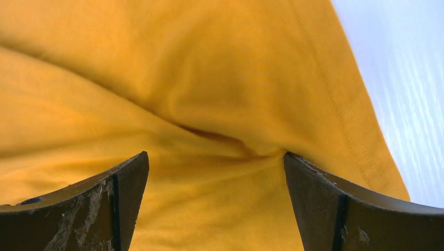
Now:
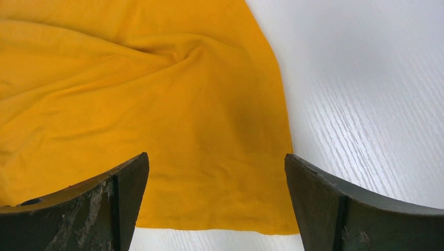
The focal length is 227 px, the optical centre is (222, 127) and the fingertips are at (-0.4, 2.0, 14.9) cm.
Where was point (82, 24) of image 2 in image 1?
[94, 65]
